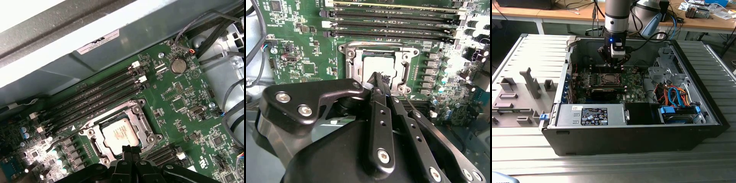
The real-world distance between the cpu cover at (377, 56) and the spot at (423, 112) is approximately 4.6in.
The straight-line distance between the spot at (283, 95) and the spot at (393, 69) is 5.9in.
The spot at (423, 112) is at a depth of 9.4in.
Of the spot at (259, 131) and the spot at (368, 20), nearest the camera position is the spot at (259, 131).
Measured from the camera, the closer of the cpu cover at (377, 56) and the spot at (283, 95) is the spot at (283, 95).
